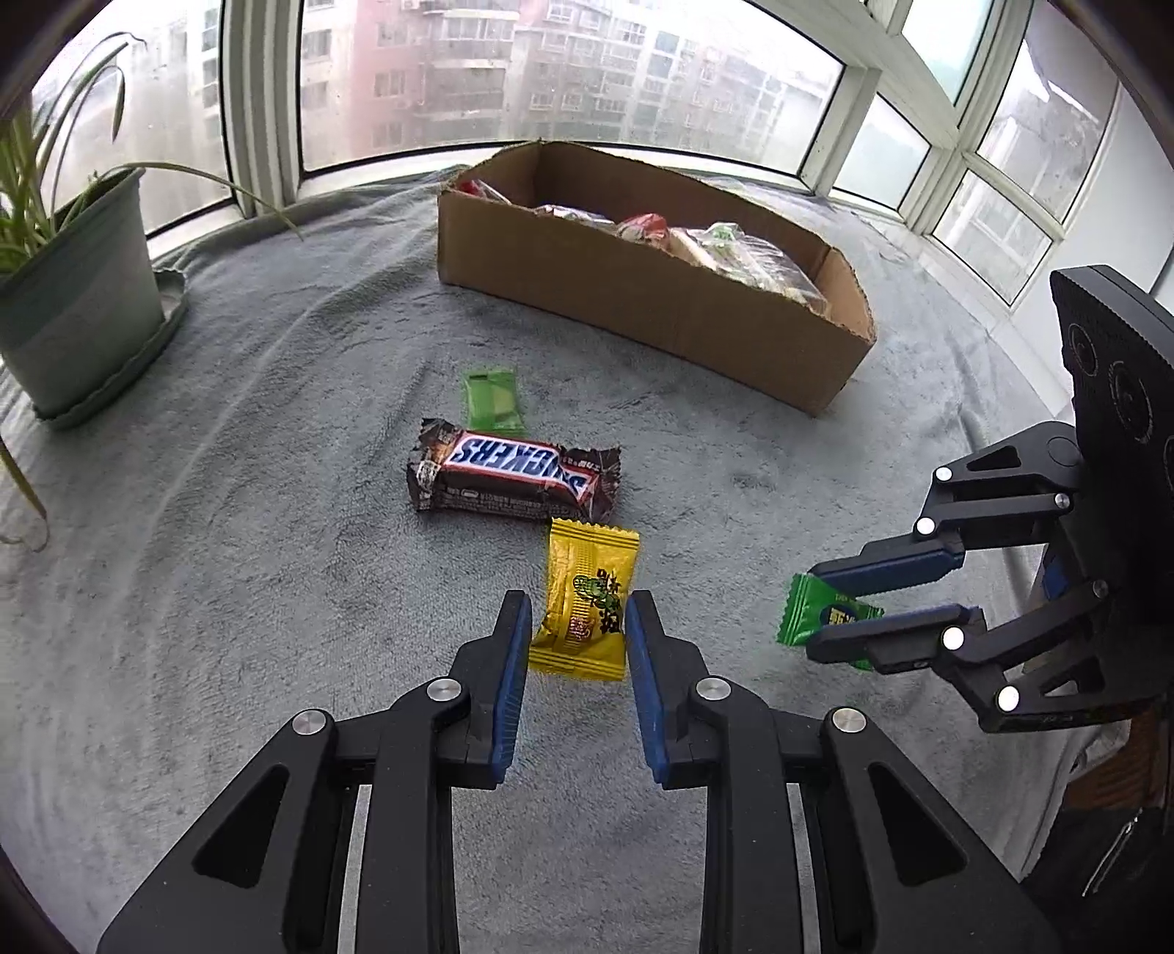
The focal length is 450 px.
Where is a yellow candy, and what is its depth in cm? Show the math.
Pixel: (593, 561)
Endpoints: (574, 675), (598, 526)
Size in pixels = sqrt((598 - 574)**2 + (675 - 526)**2) = 151 px
Real size ~ 4.2 cm
Depth = focal length * real size / size in pixels = 450 * 4.2 / 151 = 12.5 cm
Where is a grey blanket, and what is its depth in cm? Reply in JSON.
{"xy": [238, 568], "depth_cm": 13.3}
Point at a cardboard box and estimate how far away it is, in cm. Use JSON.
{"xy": [760, 339], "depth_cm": 21.0}
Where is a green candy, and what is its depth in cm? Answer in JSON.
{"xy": [813, 604], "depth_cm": 12.4}
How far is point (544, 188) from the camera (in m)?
0.316
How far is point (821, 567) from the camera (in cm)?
13.3
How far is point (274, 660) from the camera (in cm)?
11.9
